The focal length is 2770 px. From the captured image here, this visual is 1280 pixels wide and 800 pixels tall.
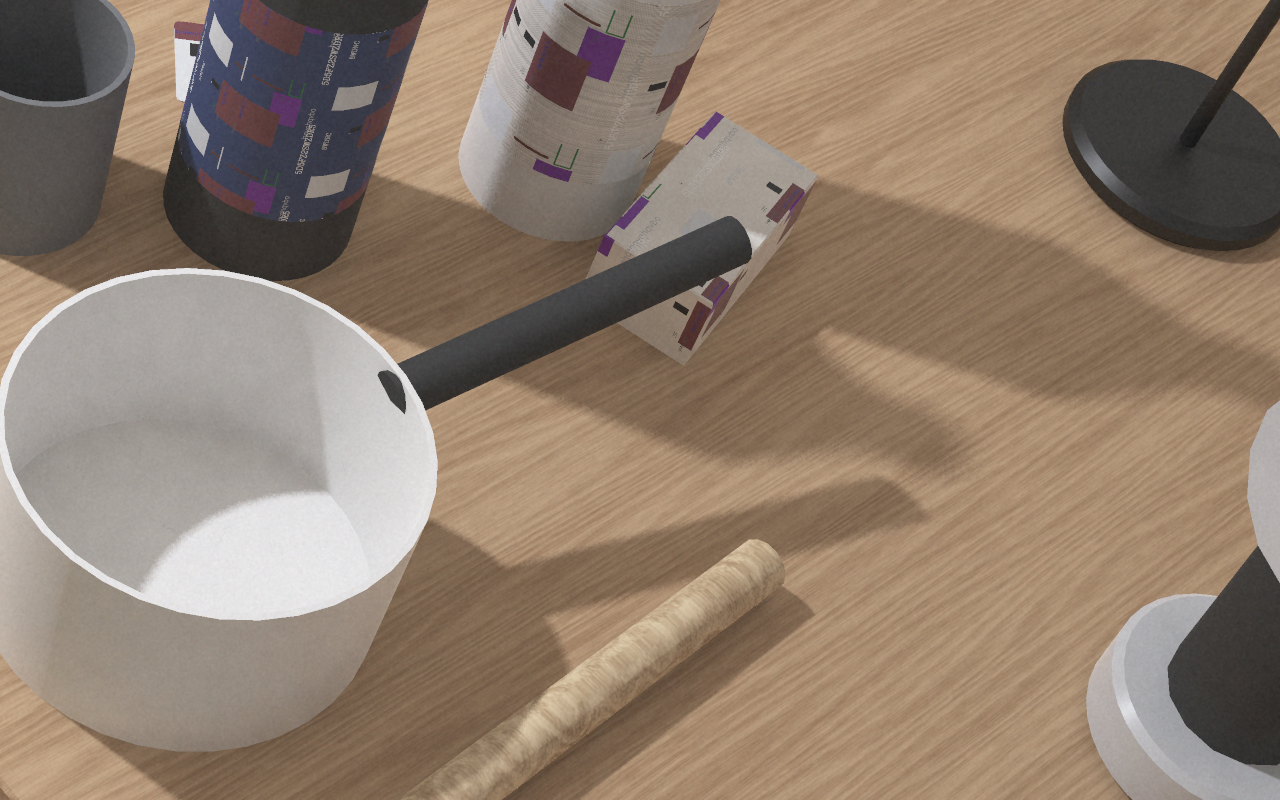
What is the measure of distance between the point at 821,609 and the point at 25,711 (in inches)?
13.89

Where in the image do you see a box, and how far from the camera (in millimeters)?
(696, 200), 1295 millimeters

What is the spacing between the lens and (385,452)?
112.8 centimetres

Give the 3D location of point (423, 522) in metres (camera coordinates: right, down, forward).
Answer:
(-0.083, 0.047, 1.062)

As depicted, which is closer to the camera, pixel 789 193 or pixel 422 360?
pixel 422 360

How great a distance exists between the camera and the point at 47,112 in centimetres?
114.5

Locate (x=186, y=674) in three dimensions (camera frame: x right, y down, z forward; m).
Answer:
(-0.170, 0.103, 1.035)

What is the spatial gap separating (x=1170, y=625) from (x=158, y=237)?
0.484m

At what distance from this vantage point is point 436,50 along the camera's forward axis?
4.507 ft

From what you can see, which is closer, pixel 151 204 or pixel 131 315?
pixel 131 315

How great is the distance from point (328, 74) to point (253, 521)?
0.188 metres

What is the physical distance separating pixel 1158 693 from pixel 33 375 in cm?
49.6

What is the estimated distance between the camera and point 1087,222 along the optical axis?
1439 mm

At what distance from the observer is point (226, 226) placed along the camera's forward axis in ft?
4.007

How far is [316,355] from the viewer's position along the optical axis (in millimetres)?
1133

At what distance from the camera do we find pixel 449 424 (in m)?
1.223

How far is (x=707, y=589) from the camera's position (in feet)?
3.854

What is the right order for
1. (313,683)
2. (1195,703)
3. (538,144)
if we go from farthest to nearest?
(538,144)
(1195,703)
(313,683)
